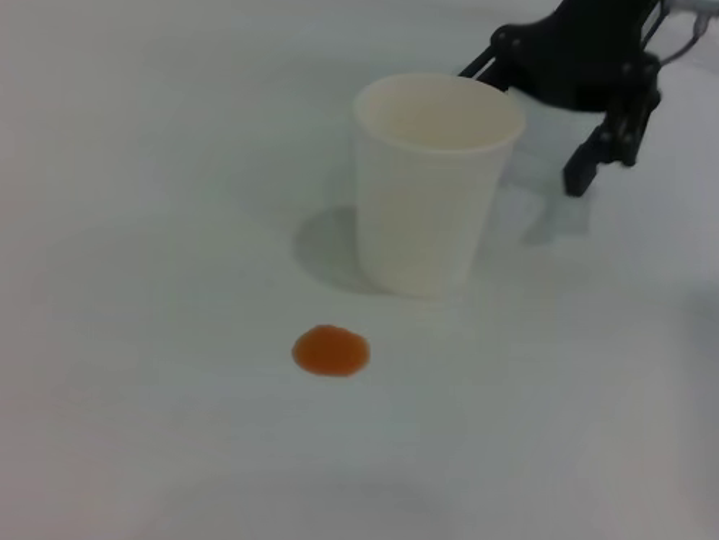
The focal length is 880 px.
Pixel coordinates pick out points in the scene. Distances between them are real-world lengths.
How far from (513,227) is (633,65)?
9.4 centimetres

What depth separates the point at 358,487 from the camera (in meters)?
0.308

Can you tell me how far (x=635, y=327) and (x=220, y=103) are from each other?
0.273m

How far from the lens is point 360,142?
36.9 centimetres

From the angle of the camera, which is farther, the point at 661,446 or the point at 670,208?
the point at 670,208

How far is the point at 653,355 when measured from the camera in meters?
0.385

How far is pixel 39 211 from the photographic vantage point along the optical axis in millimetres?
417

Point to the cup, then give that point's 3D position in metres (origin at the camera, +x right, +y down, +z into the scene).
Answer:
(429, 184), at (0.029, -0.035, 0.362)

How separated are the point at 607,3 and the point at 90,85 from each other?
11.67 inches

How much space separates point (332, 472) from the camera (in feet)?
1.024

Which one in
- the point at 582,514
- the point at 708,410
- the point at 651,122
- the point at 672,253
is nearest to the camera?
the point at 582,514

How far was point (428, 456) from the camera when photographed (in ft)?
1.061

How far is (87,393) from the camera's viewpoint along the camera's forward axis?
32.8cm

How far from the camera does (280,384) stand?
344 millimetres

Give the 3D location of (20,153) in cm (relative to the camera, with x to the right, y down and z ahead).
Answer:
(-17.7, -6.1, 45.6)

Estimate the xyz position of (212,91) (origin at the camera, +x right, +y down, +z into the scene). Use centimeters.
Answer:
(-9.0, -11.0, 53.9)

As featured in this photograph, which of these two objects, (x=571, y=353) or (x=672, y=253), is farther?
(x=672, y=253)

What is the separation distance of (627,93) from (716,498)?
0.626ft
